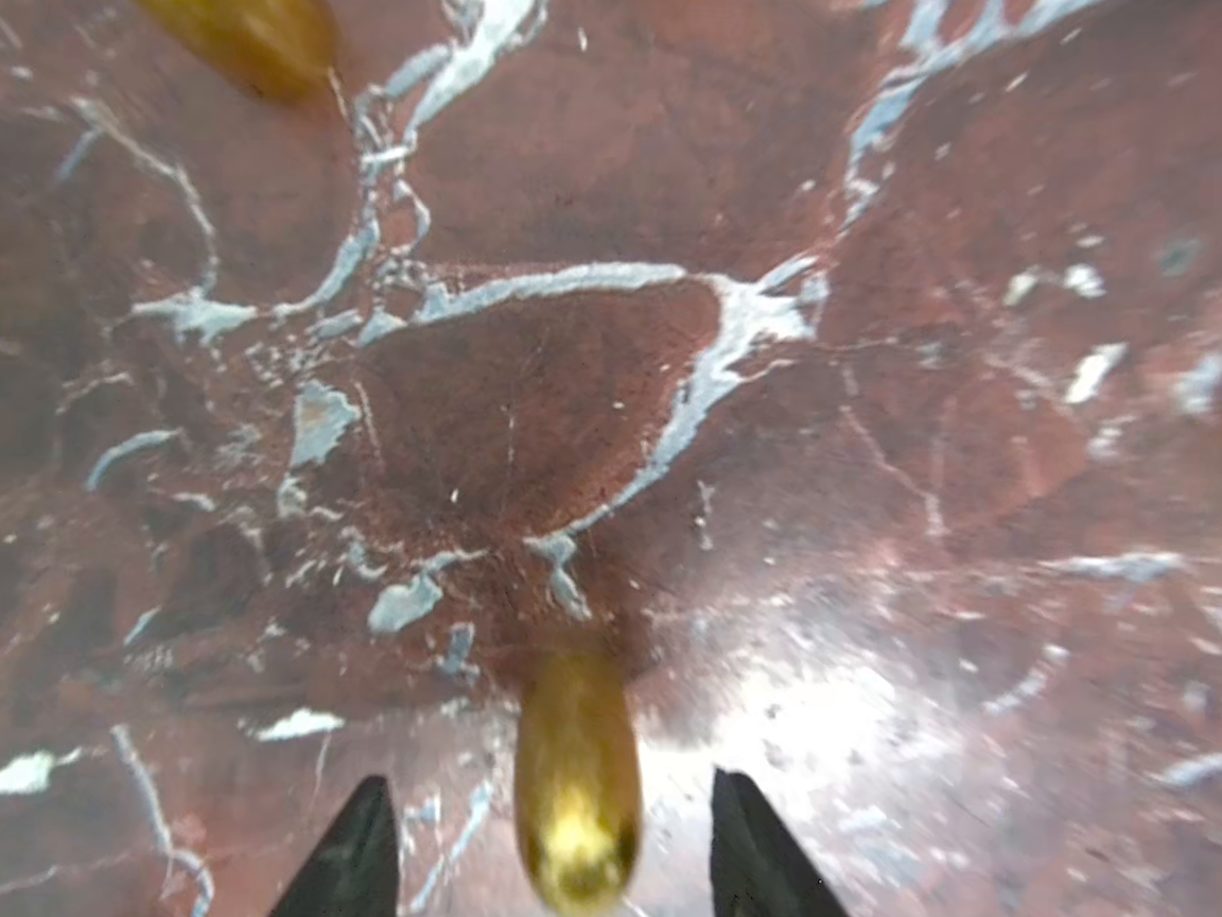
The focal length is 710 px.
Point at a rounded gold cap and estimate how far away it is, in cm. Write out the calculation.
Pixel: (577, 792)
Edge pixels: (513, 785), (642, 785)
Span in pixels = 642 - 513 = 129 px
Physical span ≈ 1.8 cm
Distance from the camera = focal length · physical span / span in pixels = 710 · 1.8 / 129 = 9.9 cm
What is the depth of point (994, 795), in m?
0.12
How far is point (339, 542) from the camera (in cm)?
12.0
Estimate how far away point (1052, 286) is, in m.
0.12
